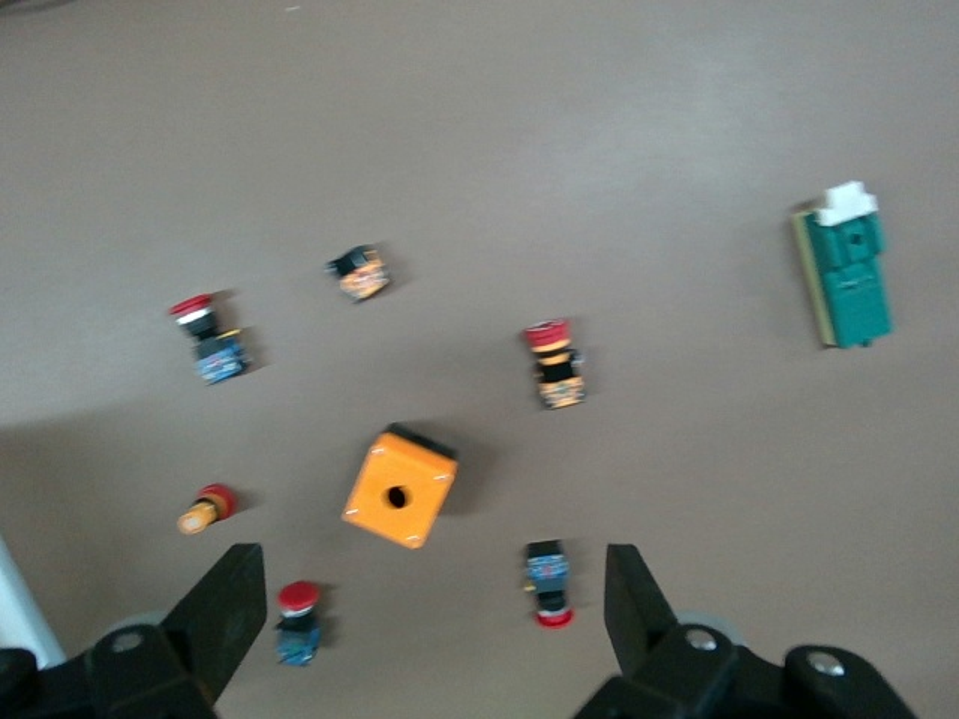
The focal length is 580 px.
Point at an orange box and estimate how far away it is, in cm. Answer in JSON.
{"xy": [408, 472], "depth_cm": 50.1}
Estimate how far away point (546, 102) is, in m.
0.490
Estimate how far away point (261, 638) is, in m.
0.619
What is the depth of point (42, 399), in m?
0.577
